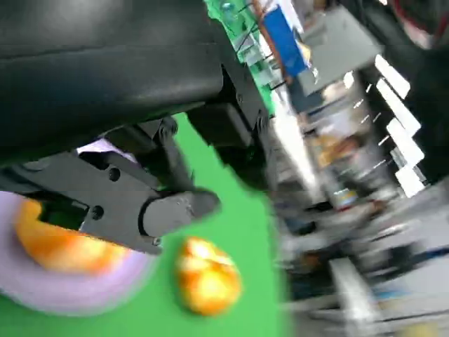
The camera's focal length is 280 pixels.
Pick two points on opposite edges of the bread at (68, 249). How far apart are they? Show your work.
Actual span ≈ 9.1 cm
Edge pixels: (16, 221), (110, 271)
Span in pixels = √((110 - 16)² + (271 - 221)²) = 106 px
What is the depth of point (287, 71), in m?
1.014
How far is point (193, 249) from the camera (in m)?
0.388
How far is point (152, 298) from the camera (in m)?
0.327
